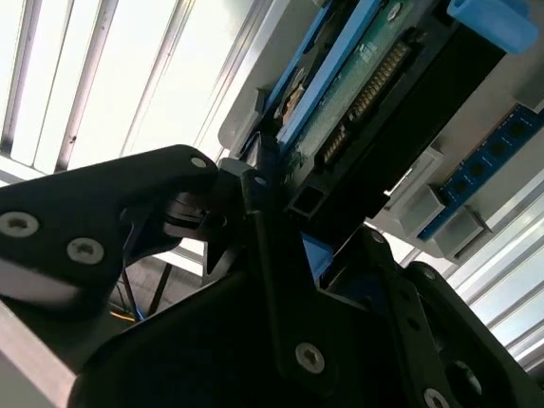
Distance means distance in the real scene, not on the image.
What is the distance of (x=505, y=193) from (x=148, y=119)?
26.1 centimetres

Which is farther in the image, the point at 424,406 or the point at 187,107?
the point at 187,107

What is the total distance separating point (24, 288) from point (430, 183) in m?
0.26

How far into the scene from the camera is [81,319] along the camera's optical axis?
0.07m

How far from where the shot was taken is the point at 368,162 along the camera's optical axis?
101 mm

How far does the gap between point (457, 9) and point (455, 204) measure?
0.645 feet

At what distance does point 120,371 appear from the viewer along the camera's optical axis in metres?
0.06

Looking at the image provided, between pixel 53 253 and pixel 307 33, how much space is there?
0.19 metres

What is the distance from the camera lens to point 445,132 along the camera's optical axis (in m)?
0.25

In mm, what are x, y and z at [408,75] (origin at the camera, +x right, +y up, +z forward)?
(34, 32, 92)

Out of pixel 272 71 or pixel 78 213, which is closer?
pixel 78 213

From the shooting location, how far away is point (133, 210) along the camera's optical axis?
0.09 m

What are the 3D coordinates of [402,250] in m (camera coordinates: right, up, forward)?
(0.108, -0.038, 0.314)

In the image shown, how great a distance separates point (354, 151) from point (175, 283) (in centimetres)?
146.9

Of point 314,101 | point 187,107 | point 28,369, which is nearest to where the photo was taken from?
point 28,369

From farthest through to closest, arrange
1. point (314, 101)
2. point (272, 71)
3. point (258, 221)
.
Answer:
point (272, 71) → point (314, 101) → point (258, 221)

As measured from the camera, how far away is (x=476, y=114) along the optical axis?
239 mm

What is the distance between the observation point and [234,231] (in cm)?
11.2

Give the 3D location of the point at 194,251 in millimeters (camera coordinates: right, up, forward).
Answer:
(-66, -41, 321)

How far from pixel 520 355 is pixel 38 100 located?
488 mm

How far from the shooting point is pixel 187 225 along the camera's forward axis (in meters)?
0.11

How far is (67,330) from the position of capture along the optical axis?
0.206ft

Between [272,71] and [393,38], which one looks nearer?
[393,38]
